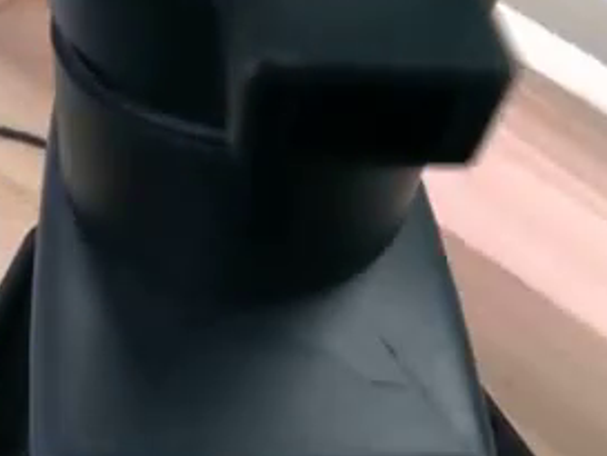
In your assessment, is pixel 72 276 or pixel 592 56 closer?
pixel 72 276

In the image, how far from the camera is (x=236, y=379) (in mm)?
67

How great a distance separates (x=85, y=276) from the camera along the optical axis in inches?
2.74

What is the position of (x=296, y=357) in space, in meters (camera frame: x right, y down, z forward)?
(-0.001, 0.012, 0.070)

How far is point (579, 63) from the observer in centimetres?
37.9

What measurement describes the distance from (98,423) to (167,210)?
2.0 centimetres

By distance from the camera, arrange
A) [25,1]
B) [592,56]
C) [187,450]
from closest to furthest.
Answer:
[187,450]
[592,56]
[25,1]

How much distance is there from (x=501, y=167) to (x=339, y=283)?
0.491 m

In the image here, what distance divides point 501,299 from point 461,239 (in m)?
0.054

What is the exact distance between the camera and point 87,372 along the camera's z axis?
0.211 ft

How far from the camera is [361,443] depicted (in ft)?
0.220

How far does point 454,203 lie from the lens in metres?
0.567

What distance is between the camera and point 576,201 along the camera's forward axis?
0.542 m

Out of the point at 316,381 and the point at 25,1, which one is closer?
the point at 316,381

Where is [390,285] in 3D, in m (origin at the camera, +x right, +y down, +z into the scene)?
(0.008, 0.006, 0.077)

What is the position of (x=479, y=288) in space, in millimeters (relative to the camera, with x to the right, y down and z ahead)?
(120, 43, 551)

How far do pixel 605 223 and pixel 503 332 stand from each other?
101 mm

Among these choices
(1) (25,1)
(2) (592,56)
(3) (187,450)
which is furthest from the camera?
(1) (25,1)

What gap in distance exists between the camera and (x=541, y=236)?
0.559 m

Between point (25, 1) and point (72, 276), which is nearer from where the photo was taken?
point (72, 276)

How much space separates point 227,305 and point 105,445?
18 millimetres

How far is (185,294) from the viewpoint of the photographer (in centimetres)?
7.0
